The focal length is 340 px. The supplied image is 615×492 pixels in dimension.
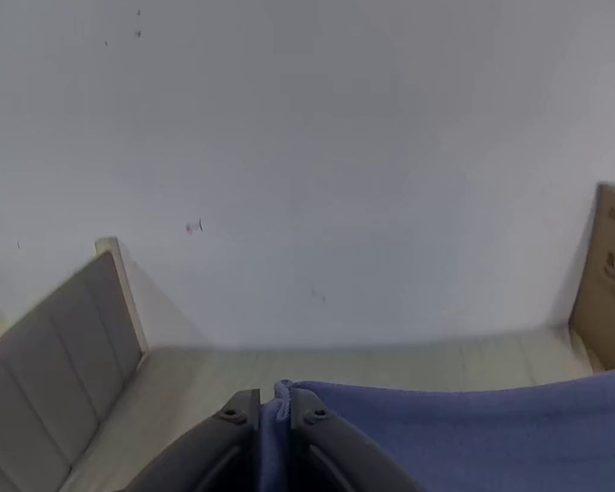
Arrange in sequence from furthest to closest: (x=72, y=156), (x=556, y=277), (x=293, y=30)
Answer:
(x=556, y=277) > (x=72, y=156) > (x=293, y=30)

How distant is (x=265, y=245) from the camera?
0.913m

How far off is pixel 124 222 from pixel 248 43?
0.600m

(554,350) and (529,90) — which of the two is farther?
(554,350)

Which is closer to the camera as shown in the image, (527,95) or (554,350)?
(527,95)

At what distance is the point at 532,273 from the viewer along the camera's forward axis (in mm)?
931

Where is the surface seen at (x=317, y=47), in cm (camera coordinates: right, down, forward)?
(3.1, -47.5, 72.8)

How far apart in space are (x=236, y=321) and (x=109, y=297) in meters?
0.386

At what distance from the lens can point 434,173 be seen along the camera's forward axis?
835 mm

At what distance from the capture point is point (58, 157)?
0.809 metres

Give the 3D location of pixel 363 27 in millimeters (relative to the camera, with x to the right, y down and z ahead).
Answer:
(144, -524, 707)

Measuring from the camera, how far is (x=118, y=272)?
0.904m

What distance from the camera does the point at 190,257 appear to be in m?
0.929

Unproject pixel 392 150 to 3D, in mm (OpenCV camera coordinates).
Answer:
(215, -237, 818)

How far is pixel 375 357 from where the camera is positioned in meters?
0.943

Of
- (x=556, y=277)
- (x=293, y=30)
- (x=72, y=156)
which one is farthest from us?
(x=556, y=277)

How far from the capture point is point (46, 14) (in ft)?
2.093

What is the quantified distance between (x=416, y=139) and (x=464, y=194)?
0.656 ft

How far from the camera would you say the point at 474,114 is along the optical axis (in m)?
0.776

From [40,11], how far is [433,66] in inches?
44.34

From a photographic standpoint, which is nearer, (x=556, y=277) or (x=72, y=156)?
(x=72, y=156)

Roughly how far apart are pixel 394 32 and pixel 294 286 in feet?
2.382

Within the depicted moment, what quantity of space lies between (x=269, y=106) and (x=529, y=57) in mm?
721
